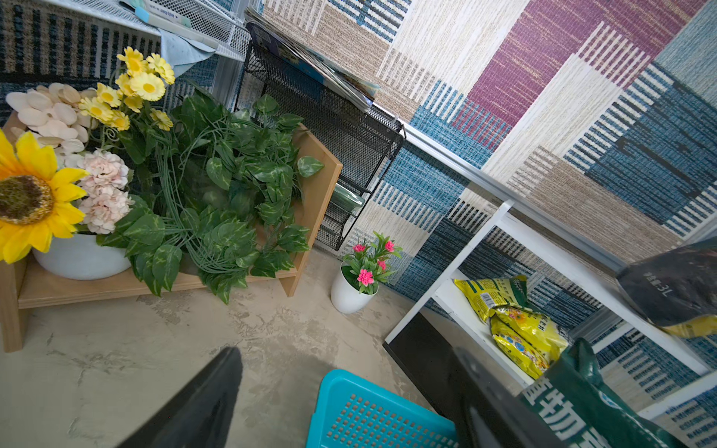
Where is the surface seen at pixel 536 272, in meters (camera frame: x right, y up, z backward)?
(0.531, -0.142, -0.698)

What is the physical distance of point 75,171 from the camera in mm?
204

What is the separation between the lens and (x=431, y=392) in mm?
513

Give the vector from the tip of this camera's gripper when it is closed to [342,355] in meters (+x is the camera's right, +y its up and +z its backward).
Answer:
(-0.009, -0.202, -0.393)

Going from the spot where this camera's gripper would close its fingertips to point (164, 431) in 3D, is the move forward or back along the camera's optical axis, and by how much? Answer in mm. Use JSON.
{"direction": "back", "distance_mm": 40}

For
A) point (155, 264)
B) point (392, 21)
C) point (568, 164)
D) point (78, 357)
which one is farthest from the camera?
point (568, 164)

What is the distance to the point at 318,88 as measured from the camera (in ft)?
1.590

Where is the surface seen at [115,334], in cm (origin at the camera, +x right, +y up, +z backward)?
(-31.5, -14.9, -34.2)

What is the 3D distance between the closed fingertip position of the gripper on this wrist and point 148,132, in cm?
30.4

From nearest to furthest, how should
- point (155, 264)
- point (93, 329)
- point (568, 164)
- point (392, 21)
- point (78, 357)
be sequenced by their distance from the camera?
point (155, 264) < point (78, 357) < point (93, 329) < point (392, 21) < point (568, 164)

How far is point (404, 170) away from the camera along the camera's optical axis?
0.659 m

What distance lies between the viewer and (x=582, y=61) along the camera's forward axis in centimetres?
50.6

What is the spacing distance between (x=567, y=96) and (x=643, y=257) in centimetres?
44.4

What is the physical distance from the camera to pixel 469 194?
25.74 inches

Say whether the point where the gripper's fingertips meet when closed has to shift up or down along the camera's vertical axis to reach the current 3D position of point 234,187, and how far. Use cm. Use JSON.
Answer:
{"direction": "up", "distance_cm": 8.9}

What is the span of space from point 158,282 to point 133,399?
144mm

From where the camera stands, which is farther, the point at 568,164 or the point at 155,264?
the point at 568,164

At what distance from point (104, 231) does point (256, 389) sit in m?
0.278

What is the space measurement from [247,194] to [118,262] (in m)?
0.168

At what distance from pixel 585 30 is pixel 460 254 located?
0.486 metres

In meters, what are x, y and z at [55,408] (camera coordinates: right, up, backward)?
(-0.308, -0.191, -0.265)

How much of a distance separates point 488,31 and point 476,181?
293mm

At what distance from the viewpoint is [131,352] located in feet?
1.095

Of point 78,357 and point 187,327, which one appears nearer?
point 78,357

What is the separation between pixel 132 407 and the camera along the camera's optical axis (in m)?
0.295

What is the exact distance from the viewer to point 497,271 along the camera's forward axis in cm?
71.7

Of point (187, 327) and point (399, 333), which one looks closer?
point (187, 327)
